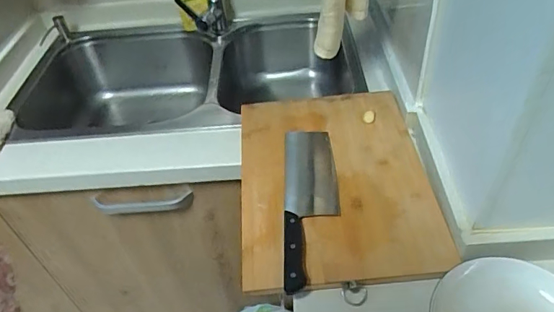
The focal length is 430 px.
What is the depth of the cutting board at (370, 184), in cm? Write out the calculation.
Endpoints: (241, 253), (459, 253)
True size ≈ 36.1 cm
Apparent size = 459 − 241 = 218 px
Depth = focal length × true size / apparent size = 430 × 36.1 / 218 = 71.2 cm
